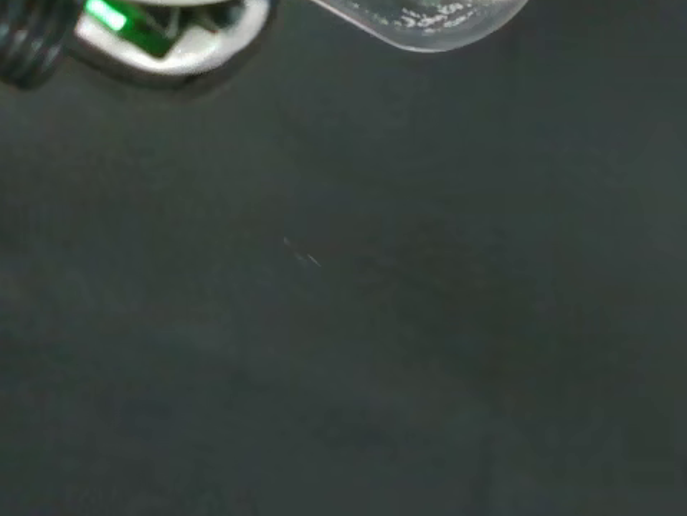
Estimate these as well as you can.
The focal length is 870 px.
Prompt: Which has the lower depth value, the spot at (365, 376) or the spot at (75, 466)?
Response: the spot at (75, 466)

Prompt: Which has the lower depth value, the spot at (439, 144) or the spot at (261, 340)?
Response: the spot at (261, 340)

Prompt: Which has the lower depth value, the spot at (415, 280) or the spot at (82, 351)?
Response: the spot at (82, 351)

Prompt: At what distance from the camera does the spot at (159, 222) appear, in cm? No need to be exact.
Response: approximately 36 cm

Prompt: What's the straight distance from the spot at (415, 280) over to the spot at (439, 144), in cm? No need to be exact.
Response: approximately 8 cm

